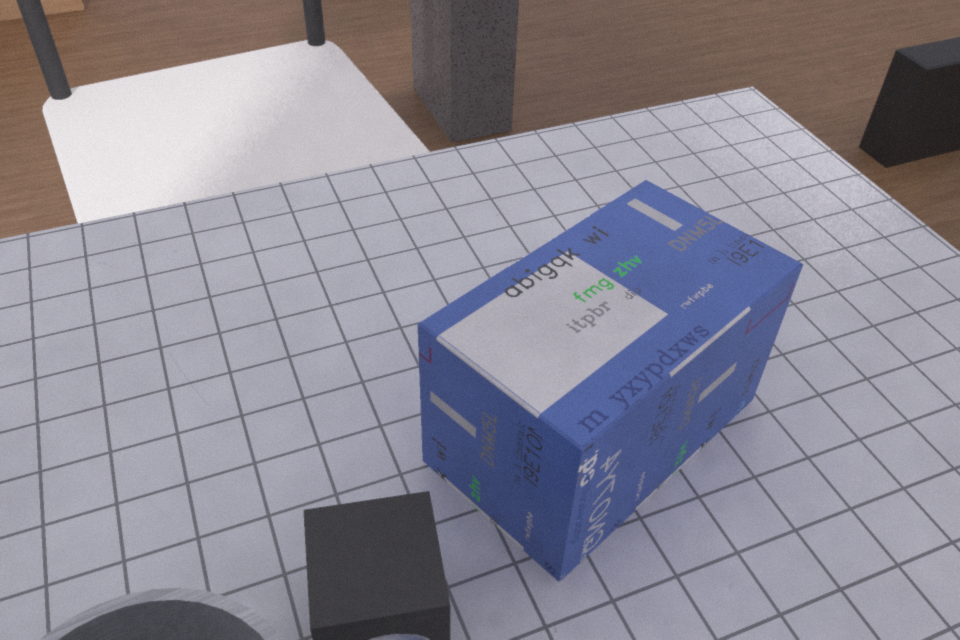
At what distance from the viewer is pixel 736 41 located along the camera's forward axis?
239.8cm

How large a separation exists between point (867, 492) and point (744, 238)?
0.109 metres

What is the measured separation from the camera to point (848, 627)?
289 millimetres

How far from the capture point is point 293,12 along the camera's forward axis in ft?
8.085

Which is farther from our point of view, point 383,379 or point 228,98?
point 228,98

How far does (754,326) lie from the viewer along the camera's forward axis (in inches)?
11.99

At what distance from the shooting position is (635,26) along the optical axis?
2.451 m

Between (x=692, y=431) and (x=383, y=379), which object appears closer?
(x=692, y=431)

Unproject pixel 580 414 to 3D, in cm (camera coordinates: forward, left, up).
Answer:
(25.4, -3.0, -2.8)

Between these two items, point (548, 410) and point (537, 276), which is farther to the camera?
point (537, 276)

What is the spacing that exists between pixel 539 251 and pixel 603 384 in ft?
0.216

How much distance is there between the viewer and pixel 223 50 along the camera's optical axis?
7.510 feet

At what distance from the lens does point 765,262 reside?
0.307m

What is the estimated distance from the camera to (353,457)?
0.335 metres

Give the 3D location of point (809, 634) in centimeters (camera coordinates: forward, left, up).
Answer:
(28.7, -11.0, -10.5)

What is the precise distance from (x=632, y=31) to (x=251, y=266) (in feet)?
7.316

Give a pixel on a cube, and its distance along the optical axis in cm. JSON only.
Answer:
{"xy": [376, 570], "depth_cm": 25.5}

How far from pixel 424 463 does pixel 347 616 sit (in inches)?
3.72
